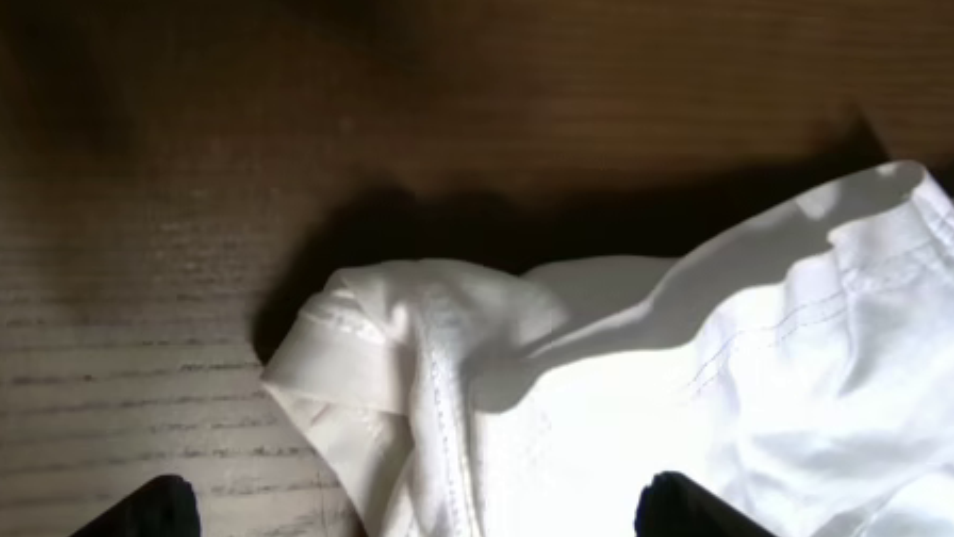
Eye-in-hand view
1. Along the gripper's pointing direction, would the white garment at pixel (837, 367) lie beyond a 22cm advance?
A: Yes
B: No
B: No
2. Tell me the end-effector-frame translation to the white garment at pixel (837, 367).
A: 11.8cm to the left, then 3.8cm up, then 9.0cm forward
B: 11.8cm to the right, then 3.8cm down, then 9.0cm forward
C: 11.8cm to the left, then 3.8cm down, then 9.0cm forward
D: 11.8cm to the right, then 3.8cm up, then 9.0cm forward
B: 11.8cm to the right, then 3.8cm down, then 9.0cm forward
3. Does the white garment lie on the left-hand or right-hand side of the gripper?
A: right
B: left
A: right
